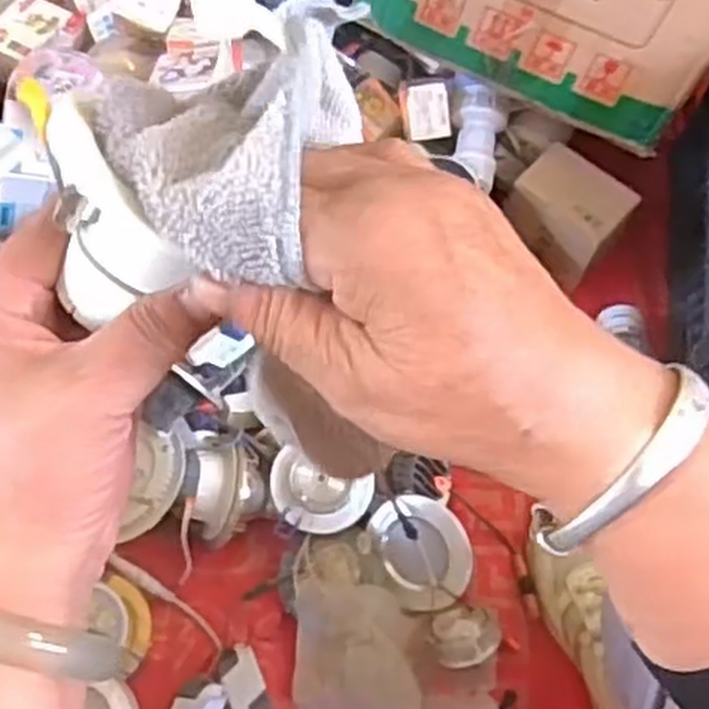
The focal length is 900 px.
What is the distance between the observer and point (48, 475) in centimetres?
25.9

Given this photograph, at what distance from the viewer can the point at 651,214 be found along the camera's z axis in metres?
0.943

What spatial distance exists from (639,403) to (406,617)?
60.0 centimetres

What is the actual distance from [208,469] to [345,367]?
564 mm

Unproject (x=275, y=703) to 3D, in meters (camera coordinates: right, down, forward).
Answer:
(-0.067, 0.293, 0.768)

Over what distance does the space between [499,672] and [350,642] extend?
129 millimetres

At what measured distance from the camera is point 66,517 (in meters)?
0.264

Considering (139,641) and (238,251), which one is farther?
(139,641)

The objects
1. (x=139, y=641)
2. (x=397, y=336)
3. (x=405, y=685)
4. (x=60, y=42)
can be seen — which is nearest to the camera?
(x=397, y=336)

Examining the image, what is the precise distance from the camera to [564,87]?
834mm

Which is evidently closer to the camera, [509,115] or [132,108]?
[132,108]

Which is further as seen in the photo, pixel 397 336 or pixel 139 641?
pixel 139 641

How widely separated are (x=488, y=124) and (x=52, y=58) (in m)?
0.432

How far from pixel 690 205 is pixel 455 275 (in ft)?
2.672

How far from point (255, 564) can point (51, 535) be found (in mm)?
568

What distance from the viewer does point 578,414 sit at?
22.9 centimetres

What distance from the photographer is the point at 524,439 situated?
0.228 metres

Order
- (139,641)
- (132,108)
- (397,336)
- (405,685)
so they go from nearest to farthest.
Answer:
(397,336) < (132,108) < (405,685) < (139,641)

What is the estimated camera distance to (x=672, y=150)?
97.7cm

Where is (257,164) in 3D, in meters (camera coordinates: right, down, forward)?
(-0.024, -0.048, 0.225)

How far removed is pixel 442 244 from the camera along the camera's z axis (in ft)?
0.732

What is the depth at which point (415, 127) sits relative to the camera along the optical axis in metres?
0.901

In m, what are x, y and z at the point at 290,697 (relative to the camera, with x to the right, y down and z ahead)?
(-0.054, 0.288, 0.769)
